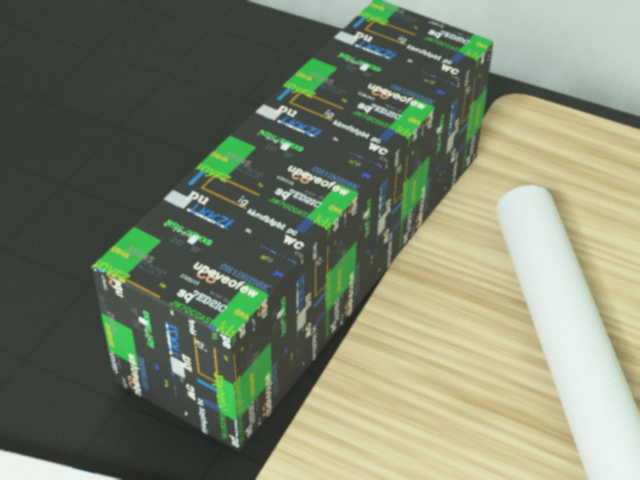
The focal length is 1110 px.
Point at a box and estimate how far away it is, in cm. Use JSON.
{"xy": [292, 220], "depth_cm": 39.7}
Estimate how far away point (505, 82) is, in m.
0.561
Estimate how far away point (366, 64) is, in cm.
46.0
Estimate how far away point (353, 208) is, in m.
0.410
